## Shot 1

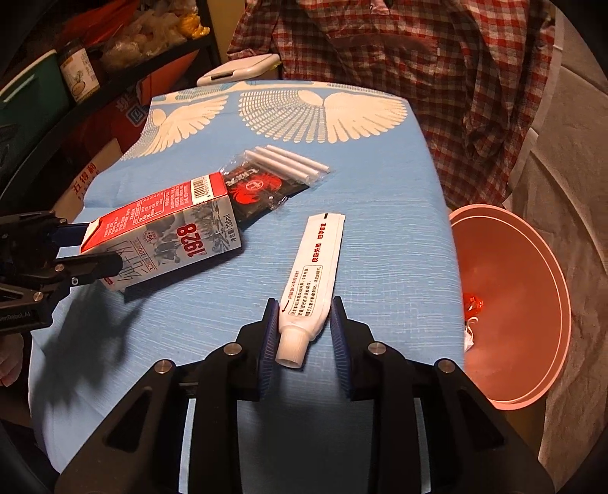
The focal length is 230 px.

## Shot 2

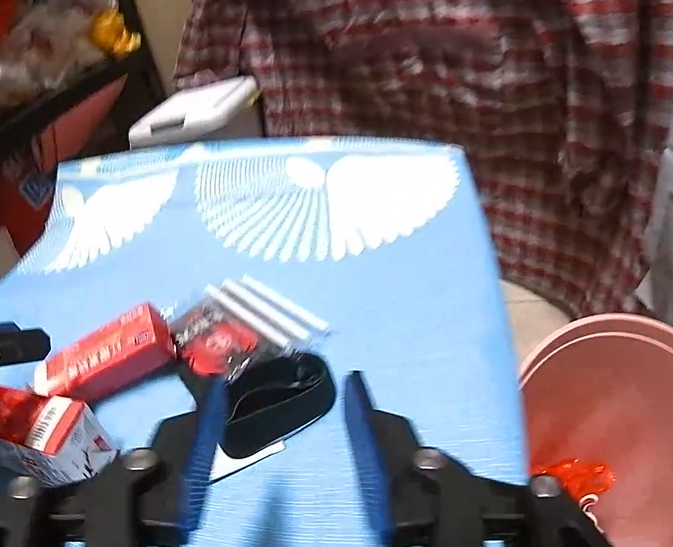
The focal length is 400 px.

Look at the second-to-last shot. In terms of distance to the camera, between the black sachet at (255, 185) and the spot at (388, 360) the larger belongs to the black sachet at (255, 185).
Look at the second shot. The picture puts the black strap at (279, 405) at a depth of 17.9 cm.
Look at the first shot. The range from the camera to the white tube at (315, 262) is 14.5 cm.
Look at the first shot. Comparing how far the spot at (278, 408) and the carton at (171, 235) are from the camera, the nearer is the spot at (278, 408).
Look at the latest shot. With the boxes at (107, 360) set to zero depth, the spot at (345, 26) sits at 37.9 cm.
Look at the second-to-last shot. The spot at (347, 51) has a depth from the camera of 45.6 cm.
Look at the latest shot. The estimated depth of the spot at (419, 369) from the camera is 21.1 cm.
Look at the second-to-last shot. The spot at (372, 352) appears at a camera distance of 7.6 cm.
